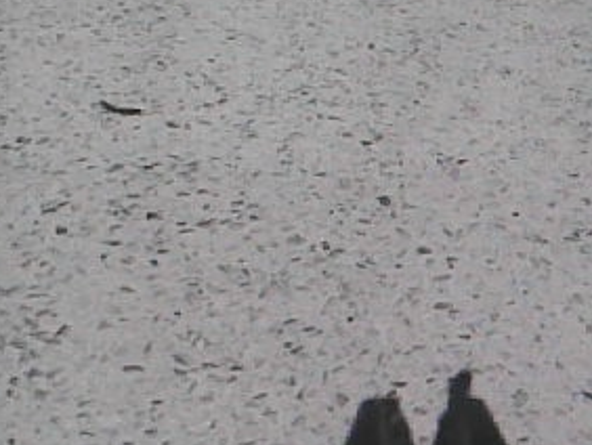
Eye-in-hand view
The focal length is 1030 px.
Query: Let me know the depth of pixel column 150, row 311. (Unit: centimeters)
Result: Roughly 19.5 centimeters
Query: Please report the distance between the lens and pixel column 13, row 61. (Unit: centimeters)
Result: Roughly 25.9 centimeters
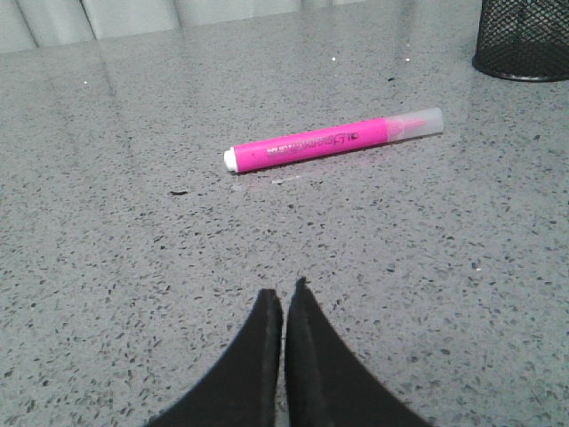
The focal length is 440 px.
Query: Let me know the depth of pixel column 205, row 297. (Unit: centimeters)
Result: Roughly 18.2 centimeters
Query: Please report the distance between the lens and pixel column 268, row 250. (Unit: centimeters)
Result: Roughly 20.1 centimeters
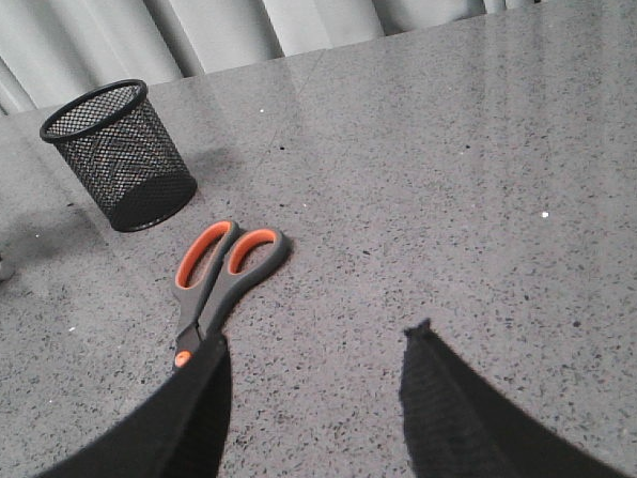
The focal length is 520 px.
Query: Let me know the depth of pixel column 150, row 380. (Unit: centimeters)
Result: Roughly 30.6 centimeters
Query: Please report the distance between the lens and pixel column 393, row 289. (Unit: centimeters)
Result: Roughly 29.9 centimeters
